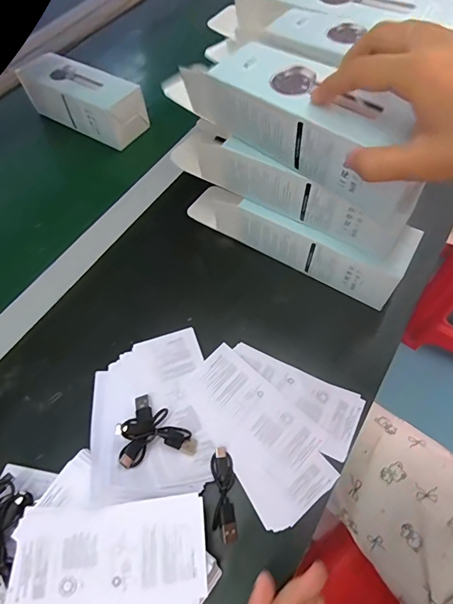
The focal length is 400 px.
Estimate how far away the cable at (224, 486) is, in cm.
30.5
